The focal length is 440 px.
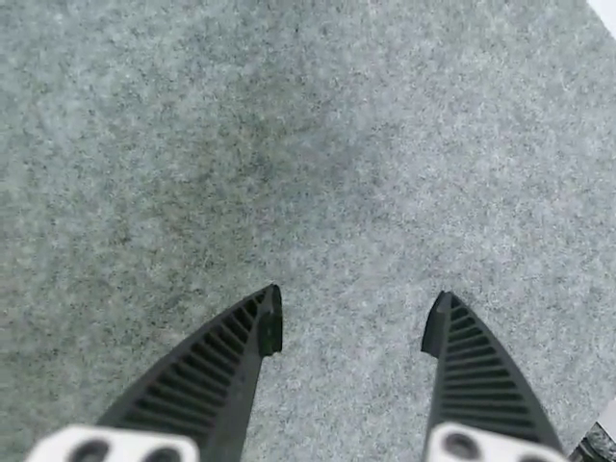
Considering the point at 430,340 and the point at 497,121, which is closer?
the point at 430,340

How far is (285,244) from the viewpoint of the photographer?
0.710ft

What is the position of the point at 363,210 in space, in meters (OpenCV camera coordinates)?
(0.031, -0.009, 0.228)

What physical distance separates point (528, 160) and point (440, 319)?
0.180 meters

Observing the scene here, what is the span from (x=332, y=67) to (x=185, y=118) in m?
0.081

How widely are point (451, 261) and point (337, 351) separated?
8.0 cm

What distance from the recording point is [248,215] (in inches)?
8.42

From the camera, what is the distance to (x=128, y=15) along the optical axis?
0.211 meters

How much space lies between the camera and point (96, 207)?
0.657 ft

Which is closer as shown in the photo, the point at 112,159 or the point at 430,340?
the point at 430,340

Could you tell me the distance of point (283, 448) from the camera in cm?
20.5

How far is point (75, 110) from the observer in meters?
0.202

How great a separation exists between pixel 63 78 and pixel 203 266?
10.8 centimetres

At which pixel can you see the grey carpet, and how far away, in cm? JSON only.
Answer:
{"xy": [290, 144], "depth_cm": 22.2}

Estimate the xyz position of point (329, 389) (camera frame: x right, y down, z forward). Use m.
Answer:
(0.013, 0.079, 0.213)

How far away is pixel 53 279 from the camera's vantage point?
0.194 metres

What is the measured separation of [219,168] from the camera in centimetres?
21.3
